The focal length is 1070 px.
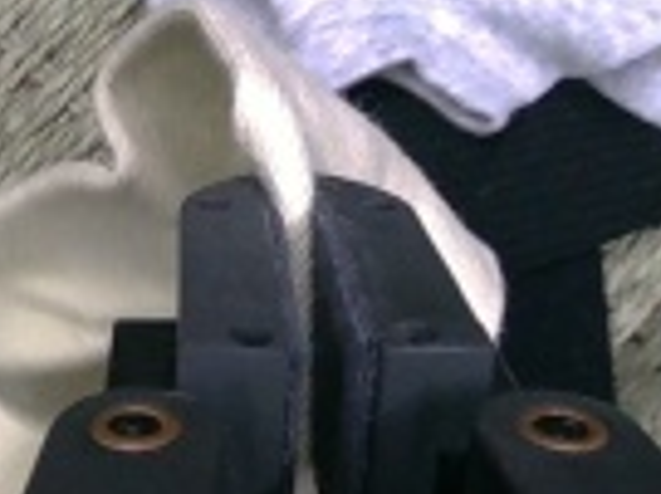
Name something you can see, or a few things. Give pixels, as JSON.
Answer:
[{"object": "cream sock", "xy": [36, 310]}]

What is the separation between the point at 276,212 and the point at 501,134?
0.12 m

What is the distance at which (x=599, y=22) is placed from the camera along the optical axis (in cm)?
21.6

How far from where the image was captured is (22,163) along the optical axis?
0.22m

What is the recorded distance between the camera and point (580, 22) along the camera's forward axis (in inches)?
8.54

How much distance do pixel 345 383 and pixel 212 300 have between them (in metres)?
0.01

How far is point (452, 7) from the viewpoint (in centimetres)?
22.0

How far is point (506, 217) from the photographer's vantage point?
8.73 inches

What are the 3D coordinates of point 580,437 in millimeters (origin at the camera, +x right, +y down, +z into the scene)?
(18, 14, 79)

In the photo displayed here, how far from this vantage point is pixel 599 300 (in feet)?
0.75

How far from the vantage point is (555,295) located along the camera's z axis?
0.23m

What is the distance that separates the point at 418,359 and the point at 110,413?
0.080ft

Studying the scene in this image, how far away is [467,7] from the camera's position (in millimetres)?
220

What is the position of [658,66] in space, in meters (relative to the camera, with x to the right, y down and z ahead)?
(0.067, -0.037, 0.228)
